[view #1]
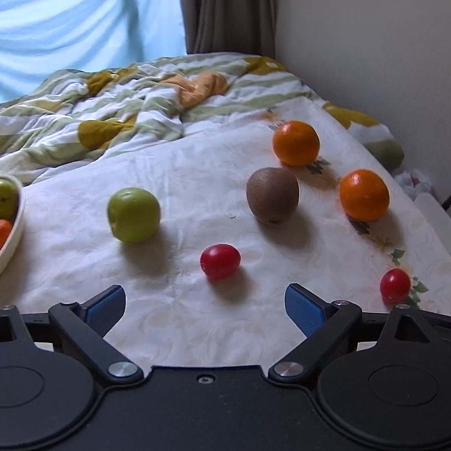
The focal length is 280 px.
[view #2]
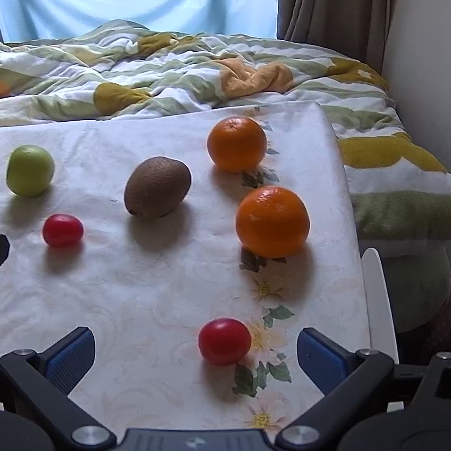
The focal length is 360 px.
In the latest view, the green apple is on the left.
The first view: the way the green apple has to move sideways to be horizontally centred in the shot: right.
